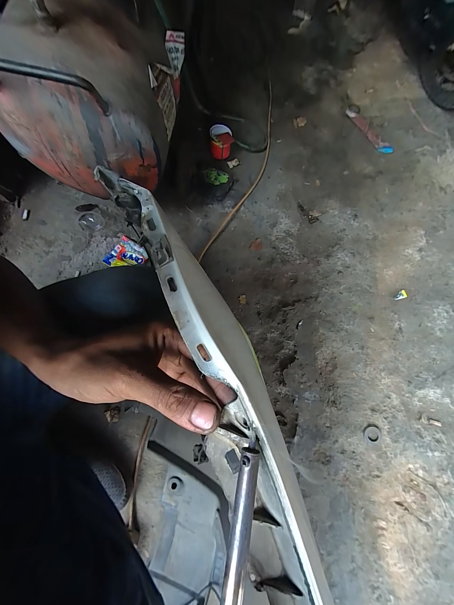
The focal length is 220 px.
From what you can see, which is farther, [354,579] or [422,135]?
[422,135]

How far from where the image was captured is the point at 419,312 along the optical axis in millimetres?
700

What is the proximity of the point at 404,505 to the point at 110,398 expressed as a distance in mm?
778

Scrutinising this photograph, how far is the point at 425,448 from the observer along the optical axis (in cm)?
58.2

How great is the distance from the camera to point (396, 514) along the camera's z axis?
538 millimetres

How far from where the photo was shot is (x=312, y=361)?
62.4 centimetres

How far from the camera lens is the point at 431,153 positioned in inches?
34.23

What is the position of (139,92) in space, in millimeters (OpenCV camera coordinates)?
(-149, -359, 381)

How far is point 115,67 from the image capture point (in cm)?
35.3

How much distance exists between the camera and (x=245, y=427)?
0.468 ft

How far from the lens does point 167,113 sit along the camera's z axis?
0.466 metres

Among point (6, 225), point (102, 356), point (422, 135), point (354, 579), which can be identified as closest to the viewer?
point (102, 356)

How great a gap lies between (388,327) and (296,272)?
1.051ft

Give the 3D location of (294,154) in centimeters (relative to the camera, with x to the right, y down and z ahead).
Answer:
(25.1, -55.0, 83.2)

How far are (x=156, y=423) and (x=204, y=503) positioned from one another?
8.24 inches

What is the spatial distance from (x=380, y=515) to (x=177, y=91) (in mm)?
1105

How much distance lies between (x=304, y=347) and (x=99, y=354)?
1.880 ft

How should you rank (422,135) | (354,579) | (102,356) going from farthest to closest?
(422,135), (354,579), (102,356)

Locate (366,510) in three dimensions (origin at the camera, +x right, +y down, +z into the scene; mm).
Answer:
(337, 503, 538)

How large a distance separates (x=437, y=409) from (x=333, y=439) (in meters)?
0.318

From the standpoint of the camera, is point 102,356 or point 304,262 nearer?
point 102,356

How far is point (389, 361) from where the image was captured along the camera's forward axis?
0.647 meters

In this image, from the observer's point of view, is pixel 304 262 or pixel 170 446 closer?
pixel 170 446
